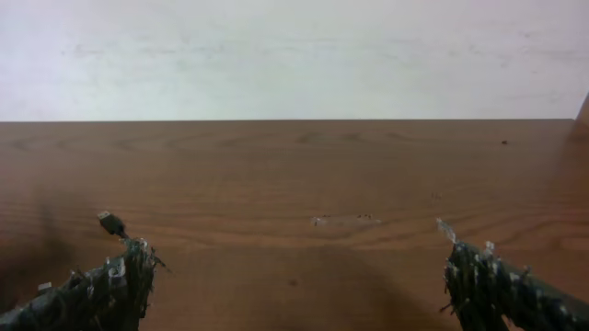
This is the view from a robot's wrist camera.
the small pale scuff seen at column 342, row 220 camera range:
0.362m.
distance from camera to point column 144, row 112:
0.617m.
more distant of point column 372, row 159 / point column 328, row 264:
Point column 372, row 159.
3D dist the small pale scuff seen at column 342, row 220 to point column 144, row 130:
0.440m.
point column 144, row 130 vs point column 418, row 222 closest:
Point column 418, row 222.
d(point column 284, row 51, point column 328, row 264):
0.400m.
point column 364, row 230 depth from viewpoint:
0.346m.
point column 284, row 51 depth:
0.553m.
